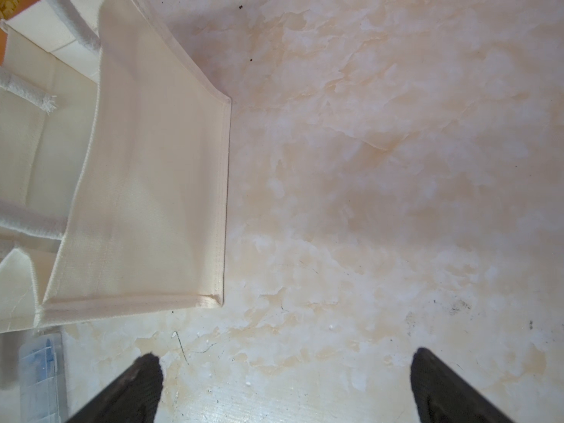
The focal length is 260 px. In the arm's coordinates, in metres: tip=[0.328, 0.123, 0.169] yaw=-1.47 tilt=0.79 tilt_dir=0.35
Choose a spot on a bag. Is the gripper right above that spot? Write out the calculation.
Bag: at (92, 204)
Where the gripper would land: (329, 330)
Offset right in the image ≈ -0.133 m
Offset up in the image ≈ 0.077 m
Image right, in the arm's axes = (cos(yaw), sin(yaw)) = (cos(-1.47), sin(-1.47)) = (0.101, -0.995)
Image up, in the arm's axes = (-sin(yaw), cos(yaw)) = (0.995, 0.101)
Move = offset right × image right + offset up × image up = -0.133 × (0.101, -0.995) + 0.077 × (0.995, 0.101) = (0.063, 0.140) m
Goal = tip + move = (0.328, 0.123) + (0.063, 0.140) = (0.391, 0.263) m
Length of the move = √(0.063² + 0.140²) = 0.154 m
Lined up (within 0.02 m)? 0.154 ≥ 0.02, so no
